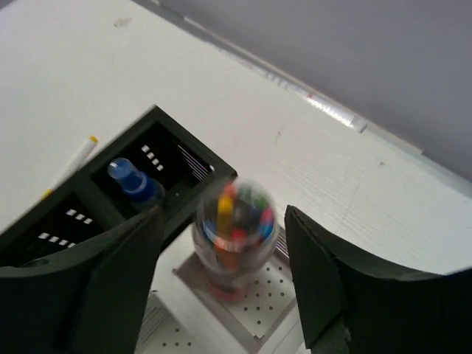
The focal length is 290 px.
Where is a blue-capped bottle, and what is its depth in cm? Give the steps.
Location: (144, 192)
Edges: (124, 192), (146, 174)
Apparent size = sqrt((146 - 124)^2 + (192 - 174)^2) = 28 px
True size: about 2.2 cm
Distance from the camera = focal length * true size / apparent size = 290 * 2.2 / 28 = 22.8 cm
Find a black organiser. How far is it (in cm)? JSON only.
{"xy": [89, 204], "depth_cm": 23.1}
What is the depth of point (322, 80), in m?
0.411
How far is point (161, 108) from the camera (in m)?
0.434
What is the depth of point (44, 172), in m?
0.408
